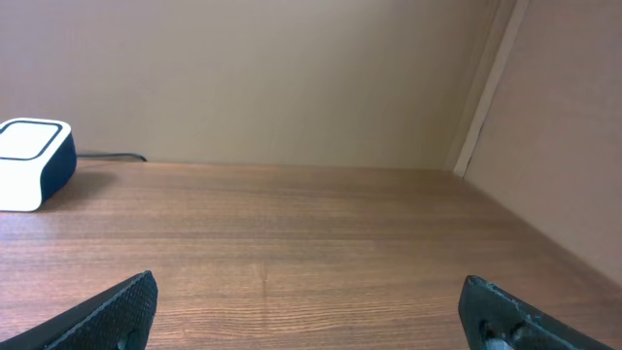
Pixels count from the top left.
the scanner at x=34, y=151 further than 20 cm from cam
yes
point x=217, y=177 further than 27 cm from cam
yes
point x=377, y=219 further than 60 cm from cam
no
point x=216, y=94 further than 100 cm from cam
no
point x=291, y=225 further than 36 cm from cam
yes
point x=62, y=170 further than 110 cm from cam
no
